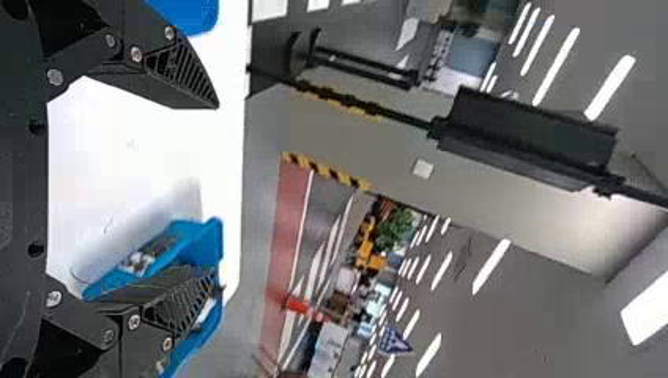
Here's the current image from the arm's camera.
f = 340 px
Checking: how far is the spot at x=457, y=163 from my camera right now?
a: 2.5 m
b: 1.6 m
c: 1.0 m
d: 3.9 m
a
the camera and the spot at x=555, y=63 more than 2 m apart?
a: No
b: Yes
b
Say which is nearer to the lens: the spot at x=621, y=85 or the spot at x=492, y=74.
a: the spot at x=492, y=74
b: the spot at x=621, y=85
b
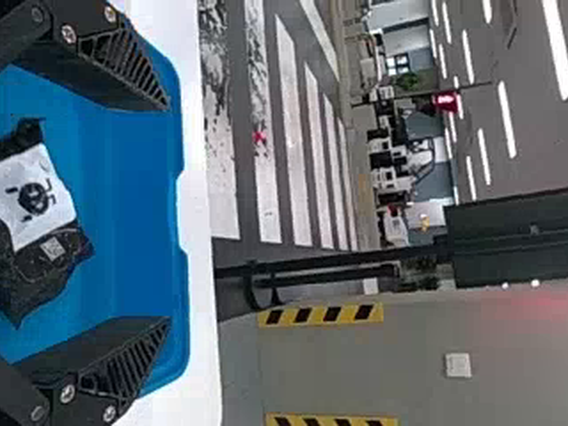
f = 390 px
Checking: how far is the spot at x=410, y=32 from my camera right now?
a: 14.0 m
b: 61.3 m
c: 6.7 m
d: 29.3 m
c
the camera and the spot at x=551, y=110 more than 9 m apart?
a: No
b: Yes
a
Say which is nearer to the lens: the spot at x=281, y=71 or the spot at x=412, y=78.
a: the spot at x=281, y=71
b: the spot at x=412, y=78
a
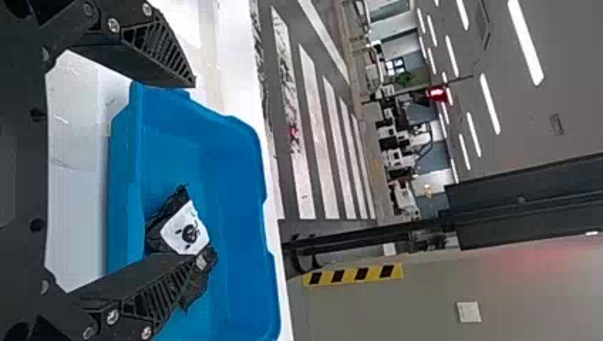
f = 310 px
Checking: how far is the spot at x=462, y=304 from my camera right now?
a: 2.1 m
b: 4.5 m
a
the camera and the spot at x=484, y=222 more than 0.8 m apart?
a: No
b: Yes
b
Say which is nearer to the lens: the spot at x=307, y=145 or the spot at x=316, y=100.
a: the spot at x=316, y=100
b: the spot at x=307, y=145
b
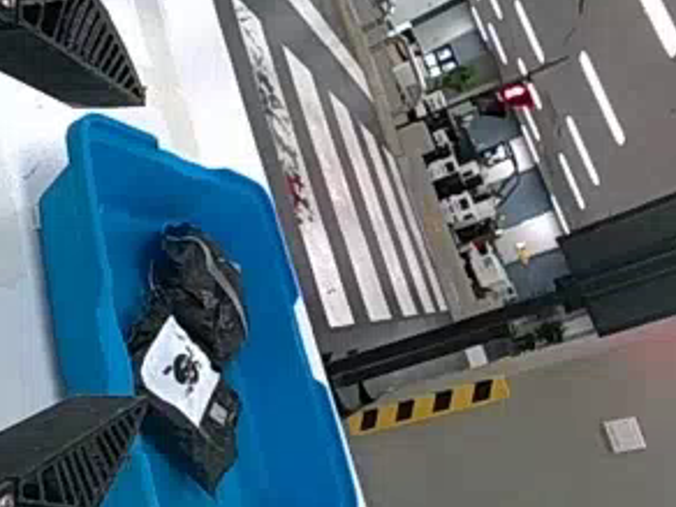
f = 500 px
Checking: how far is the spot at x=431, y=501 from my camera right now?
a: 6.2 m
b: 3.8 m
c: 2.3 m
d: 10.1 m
c
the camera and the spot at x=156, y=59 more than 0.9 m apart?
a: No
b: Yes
a
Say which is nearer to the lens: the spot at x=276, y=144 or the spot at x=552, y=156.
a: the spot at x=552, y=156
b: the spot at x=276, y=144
b
